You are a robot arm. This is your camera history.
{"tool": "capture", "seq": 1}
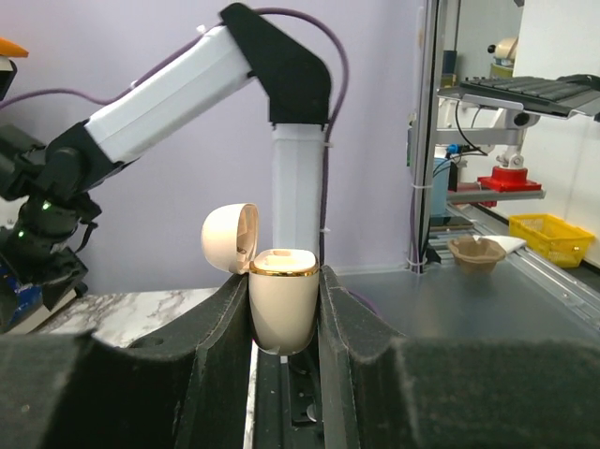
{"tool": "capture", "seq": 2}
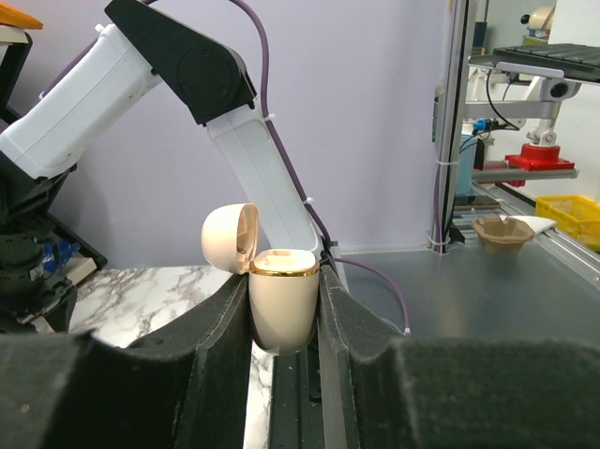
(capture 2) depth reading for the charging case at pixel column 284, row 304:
12.0 centimetres
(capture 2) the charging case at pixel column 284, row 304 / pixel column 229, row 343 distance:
3.3 centimetres
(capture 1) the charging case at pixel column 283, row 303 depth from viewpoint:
11.8 centimetres
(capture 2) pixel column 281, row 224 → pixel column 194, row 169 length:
37.7 centimetres
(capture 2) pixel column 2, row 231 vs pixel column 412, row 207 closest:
Pixel column 2, row 231
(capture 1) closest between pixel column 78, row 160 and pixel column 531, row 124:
Pixel column 78, row 160
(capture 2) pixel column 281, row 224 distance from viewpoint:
41.3 centimetres
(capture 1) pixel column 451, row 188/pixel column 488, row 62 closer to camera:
Pixel column 451, row 188
